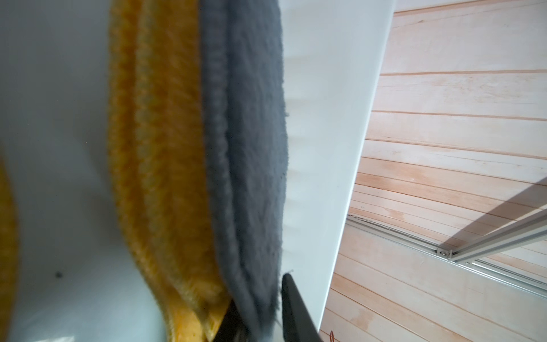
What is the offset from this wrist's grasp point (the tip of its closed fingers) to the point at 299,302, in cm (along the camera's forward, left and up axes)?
(-2.1, -1.2, 0.4)

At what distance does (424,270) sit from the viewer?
0.66 metres

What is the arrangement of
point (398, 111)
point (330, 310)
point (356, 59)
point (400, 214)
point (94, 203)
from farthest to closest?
1. point (330, 310)
2. point (400, 214)
3. point (398, 111)
4. point (356, 59)
5. point (94, 203)

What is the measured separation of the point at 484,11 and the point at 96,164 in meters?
0.33

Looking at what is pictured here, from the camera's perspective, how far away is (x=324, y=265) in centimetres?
14.7

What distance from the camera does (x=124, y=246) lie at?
7.5cm

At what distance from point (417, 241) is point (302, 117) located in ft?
2.62

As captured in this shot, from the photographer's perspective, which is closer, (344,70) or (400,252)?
(344,70)

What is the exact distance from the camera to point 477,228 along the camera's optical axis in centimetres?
49.6

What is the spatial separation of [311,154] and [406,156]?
37.9cm

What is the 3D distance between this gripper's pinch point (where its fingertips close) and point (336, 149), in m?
0.08

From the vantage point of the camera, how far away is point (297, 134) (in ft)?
0.41

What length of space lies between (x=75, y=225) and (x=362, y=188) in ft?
2.02

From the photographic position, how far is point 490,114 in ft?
0.88

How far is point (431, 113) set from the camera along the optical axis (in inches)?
11.91

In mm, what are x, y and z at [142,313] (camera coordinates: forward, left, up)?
(89, 59, -60)

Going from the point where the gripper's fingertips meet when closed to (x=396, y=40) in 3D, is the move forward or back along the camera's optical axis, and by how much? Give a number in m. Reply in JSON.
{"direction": "forward", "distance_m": 0.140}

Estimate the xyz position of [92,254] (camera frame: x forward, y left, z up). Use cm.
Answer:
(6.7, 6.2, -2.6)

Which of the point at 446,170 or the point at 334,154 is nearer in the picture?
the point at 334,154

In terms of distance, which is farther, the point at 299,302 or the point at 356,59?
the point at 356,59

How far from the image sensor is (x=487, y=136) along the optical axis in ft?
0.97

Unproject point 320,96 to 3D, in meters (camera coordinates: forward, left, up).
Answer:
(0.112, -0.030, 0.043)

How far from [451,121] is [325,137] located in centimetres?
31.6

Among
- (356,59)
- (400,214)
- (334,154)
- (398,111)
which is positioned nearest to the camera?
(356,59)

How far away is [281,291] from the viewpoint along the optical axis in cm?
9.3

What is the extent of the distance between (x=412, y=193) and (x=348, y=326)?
1.591 ft

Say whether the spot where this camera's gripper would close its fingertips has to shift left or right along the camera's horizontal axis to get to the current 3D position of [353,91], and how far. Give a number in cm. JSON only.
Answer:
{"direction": "right", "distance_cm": 4.6}
